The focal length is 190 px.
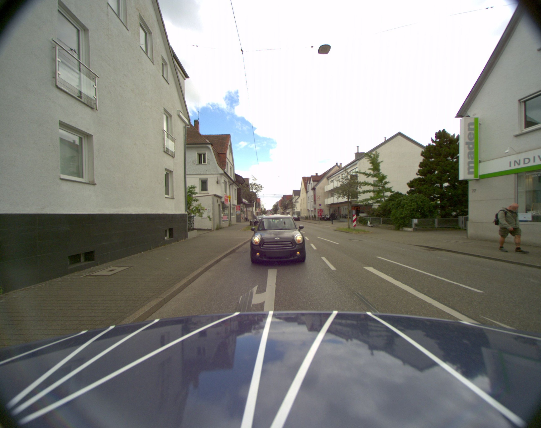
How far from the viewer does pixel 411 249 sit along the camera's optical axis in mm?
8848

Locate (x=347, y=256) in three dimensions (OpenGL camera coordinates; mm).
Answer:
(2932, -1554, -7371)

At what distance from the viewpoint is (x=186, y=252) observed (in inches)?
318

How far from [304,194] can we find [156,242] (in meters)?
48.6

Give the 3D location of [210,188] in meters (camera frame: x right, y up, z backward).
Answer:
(-6.61, 3.00, -20.66)

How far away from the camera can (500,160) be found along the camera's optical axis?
8.77 metres

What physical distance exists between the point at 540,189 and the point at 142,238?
55.6ft

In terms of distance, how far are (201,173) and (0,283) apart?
59.4ft

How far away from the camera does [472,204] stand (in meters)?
9.96

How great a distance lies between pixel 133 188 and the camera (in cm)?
706

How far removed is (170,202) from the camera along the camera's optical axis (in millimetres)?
9717

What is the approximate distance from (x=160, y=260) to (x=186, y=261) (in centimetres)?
92

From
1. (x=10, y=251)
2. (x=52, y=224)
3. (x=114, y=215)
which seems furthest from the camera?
(x=114, y=215)

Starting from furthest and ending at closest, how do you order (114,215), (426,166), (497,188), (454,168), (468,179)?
(426,166) → (454,168) → (468,179) → (497,188) → (114,215)

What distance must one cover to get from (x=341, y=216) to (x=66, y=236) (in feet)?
126

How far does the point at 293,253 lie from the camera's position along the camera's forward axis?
5.83 metres

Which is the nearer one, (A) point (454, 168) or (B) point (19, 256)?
(B) point (19, 256)

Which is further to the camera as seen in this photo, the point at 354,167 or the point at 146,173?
the point at 354,167

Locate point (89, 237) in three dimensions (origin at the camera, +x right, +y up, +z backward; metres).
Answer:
(-5.03, -0.58, -5.24)

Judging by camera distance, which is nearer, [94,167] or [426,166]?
[94,167]

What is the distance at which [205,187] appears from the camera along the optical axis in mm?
20929

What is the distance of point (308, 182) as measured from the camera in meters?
49.8

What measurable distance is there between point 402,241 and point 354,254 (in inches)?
211
